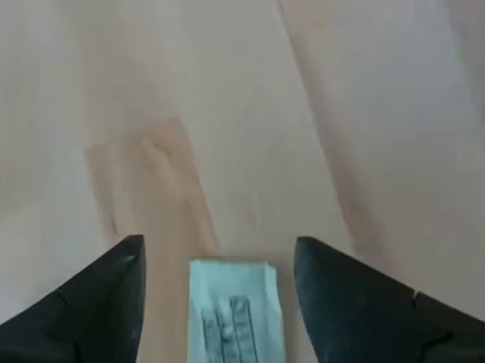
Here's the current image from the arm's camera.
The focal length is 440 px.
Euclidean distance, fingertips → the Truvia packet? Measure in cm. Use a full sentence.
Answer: The gap from the gripper tips to the Truvia packet is around 5.5 centimetres.
